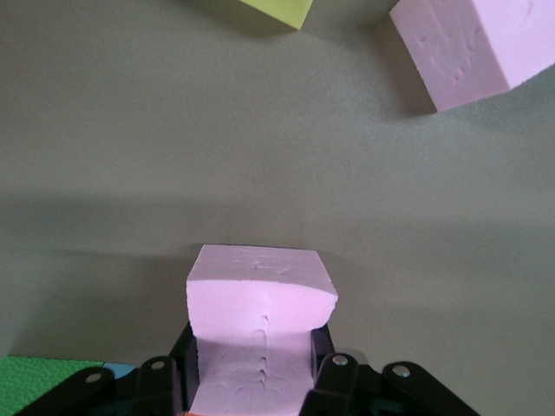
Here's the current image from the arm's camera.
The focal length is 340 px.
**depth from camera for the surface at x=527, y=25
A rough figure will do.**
Around 13 centimeters.

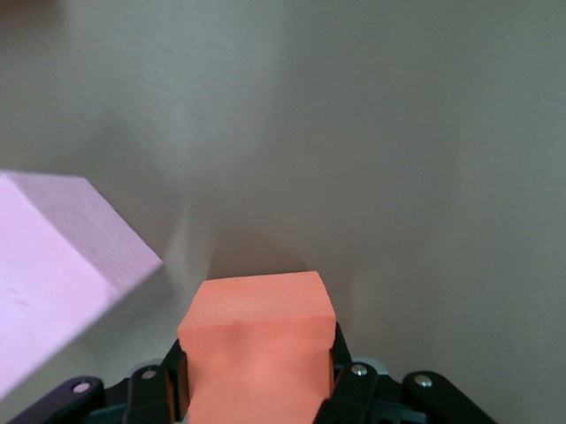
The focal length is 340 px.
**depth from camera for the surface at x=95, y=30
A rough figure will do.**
Around 17 centimeters.

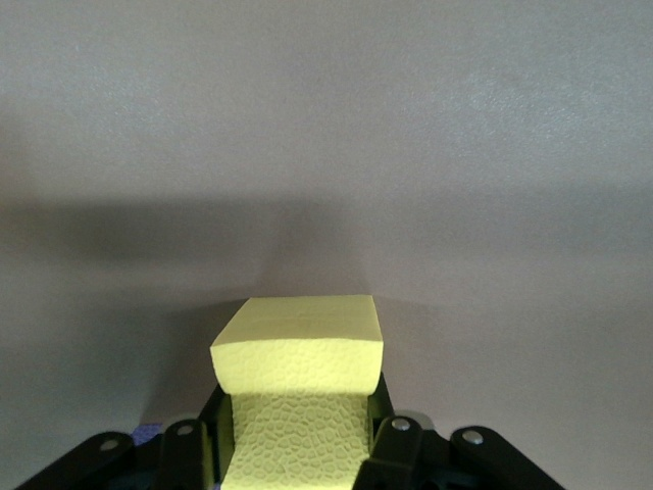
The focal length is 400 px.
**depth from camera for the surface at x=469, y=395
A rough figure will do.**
Around 20 centimeters.

